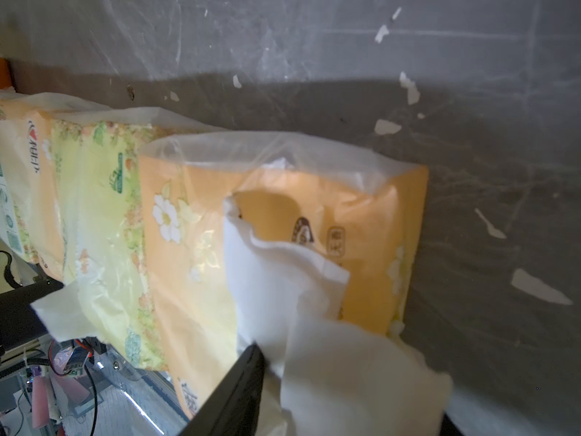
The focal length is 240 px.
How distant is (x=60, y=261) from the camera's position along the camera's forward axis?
7.10 inches

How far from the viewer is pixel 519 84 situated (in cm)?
6.5

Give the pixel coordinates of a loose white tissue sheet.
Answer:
(300, 302)

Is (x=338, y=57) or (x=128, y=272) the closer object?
(x=338, y=57)

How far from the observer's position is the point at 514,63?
0.07 m

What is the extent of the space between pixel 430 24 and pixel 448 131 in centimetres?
3.2

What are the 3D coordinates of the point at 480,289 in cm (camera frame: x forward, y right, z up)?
(8.1, 6.9, -2.4)

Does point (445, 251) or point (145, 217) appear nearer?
point (445, 251)

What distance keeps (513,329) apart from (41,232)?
267mm

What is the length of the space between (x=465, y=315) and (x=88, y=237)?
0.599ft

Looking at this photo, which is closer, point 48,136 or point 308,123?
point 308,123

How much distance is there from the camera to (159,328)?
4.88 inches

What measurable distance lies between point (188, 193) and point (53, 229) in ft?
0.45

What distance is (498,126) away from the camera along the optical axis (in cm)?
7.0

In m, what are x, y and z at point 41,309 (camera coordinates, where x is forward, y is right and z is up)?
(0.171, -0.153, -0.053)

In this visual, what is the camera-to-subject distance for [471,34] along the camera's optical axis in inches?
2.73

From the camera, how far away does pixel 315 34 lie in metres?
0.10

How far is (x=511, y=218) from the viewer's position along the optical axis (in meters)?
0.07
